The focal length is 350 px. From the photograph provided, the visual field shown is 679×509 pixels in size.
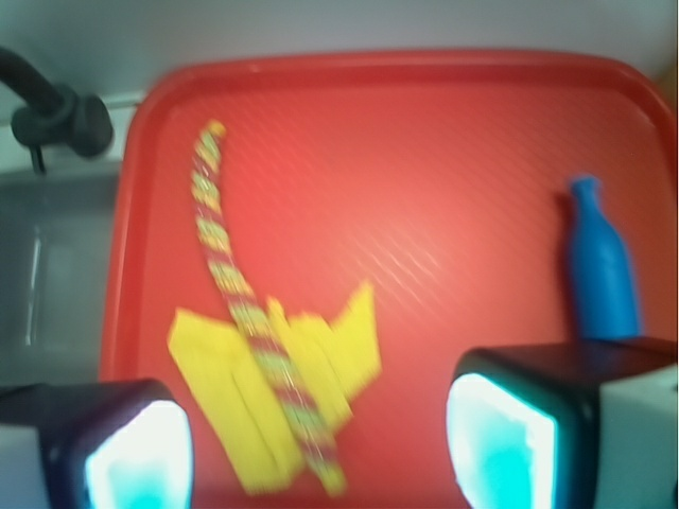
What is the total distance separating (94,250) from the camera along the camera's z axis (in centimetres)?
26.1

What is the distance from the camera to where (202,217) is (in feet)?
0.746

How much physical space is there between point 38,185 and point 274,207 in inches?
8.22

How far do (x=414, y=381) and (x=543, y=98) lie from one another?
8.38 inches

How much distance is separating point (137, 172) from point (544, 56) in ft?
0.959

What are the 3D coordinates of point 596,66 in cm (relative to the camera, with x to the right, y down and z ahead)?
(19.5, -13.8, 22.6)

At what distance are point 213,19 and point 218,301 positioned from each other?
18.2cm

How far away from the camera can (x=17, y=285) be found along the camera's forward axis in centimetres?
26.5

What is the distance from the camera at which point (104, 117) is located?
0.838ft

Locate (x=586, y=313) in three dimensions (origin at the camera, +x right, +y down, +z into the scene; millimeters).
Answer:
(153, 31, 194)

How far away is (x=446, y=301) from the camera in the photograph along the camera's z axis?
212 millimetres

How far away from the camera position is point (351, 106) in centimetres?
23.9

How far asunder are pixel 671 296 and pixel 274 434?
265mm

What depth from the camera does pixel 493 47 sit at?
23.3 centimetres

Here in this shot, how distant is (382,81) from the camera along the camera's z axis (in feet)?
0.788

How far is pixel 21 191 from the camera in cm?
27.2

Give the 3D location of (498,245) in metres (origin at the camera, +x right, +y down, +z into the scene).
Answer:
(0.110, -0.009, 0.217)

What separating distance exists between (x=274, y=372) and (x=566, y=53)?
294 millimetres
